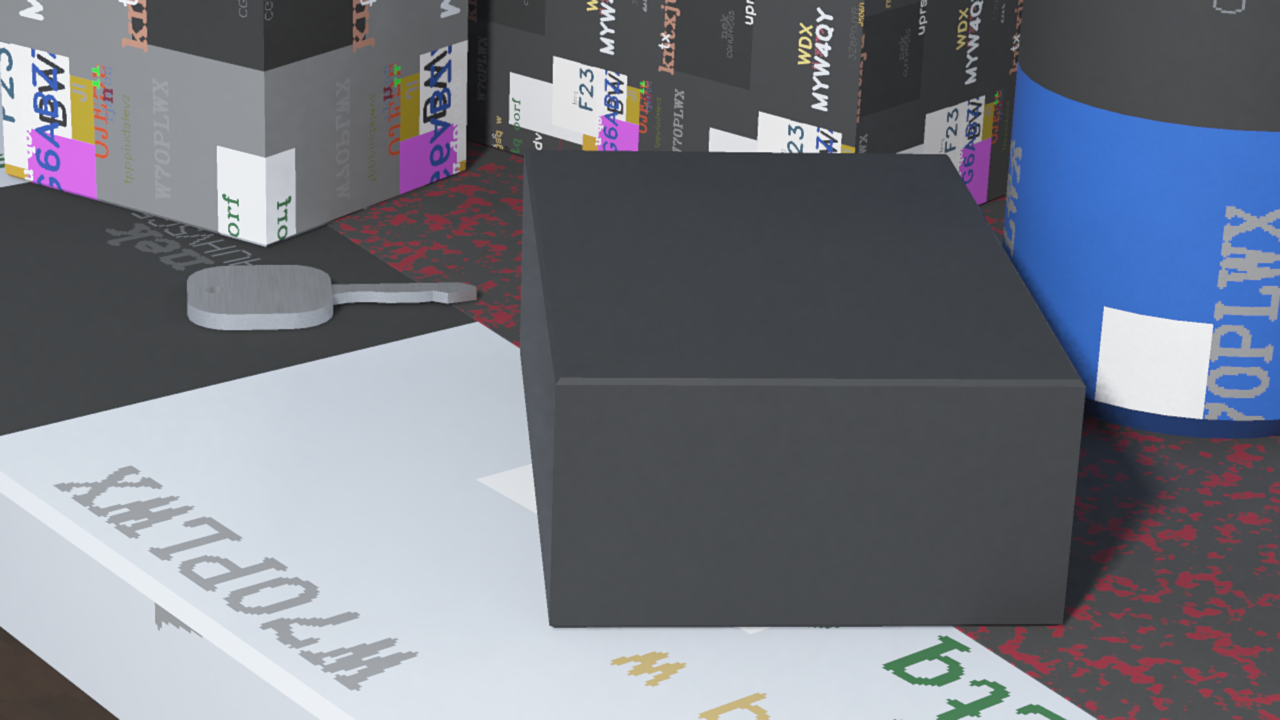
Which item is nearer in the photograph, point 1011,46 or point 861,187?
point 861,187

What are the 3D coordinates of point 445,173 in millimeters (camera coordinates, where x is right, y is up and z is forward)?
(-43, 41, 634)

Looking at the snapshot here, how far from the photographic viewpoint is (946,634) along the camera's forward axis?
436mm

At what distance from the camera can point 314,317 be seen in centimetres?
54.7

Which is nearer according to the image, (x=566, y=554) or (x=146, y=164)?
(x=566, y=554)

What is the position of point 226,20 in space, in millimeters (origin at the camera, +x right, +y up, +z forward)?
(-83, 68, 577)

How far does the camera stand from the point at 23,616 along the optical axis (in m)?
0.48

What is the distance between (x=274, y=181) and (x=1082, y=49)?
0.18 metres

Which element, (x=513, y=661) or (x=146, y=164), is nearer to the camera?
(x=513, y=661)

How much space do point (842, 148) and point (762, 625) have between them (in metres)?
0.18

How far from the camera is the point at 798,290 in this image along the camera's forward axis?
456 mm

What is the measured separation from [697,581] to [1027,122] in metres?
0.13

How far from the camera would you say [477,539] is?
1.515ft

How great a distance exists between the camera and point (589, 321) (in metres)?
0.44

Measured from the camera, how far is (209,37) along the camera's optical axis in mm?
581

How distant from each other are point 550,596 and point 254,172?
0.600 ft

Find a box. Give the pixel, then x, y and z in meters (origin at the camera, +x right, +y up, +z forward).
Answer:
(788, 396), at (0.022, -0.005, 0.421)

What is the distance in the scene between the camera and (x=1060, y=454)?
1.403ft
